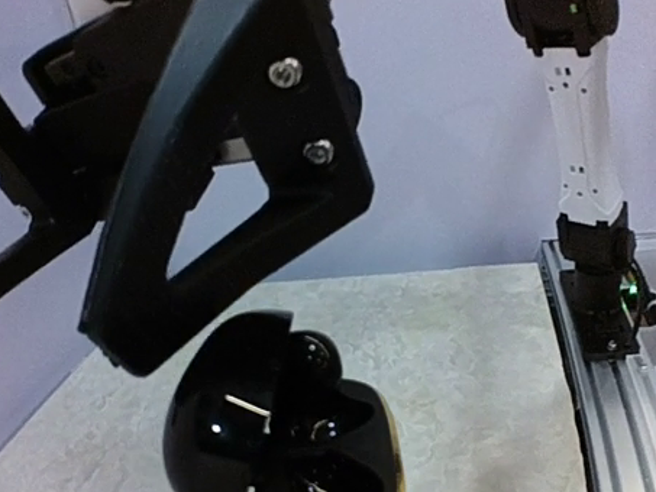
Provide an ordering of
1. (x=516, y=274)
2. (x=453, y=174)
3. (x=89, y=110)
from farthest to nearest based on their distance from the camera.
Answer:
(x=453, y=174)
(x=516, y=274)
(x=89, y=110)

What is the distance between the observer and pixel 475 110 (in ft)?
2.278

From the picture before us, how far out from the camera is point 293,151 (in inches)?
4.23

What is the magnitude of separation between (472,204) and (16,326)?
0.727 metres

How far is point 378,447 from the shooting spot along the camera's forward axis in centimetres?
7.7

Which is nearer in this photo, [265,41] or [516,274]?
[265,41]

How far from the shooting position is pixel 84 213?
0.548ft

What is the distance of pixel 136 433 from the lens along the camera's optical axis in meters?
0.535

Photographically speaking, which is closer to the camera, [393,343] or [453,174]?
[393,343]

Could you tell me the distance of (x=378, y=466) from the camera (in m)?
0.074

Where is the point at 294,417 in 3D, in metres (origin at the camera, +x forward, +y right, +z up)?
(0.082, -0.006, -0.030)

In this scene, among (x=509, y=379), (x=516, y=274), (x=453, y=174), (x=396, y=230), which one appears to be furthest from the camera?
(x=396, y=230)

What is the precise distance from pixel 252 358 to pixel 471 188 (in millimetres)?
711

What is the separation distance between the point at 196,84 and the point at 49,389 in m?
0.767

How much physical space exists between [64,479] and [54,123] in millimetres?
501

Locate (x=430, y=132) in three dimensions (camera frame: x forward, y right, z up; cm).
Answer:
(72.5, 15.5, 17.3)

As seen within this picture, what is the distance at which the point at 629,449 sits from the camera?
14.26 inches

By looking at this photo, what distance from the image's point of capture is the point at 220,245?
0.097m

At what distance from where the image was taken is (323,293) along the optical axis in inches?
30.19

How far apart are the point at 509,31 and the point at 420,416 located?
20.92 inches

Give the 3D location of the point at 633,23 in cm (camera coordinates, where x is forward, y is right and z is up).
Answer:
(57.3, 44.0, 32.8)

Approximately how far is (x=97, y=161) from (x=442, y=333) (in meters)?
0.517

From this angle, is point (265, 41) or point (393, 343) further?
point (393, 343)
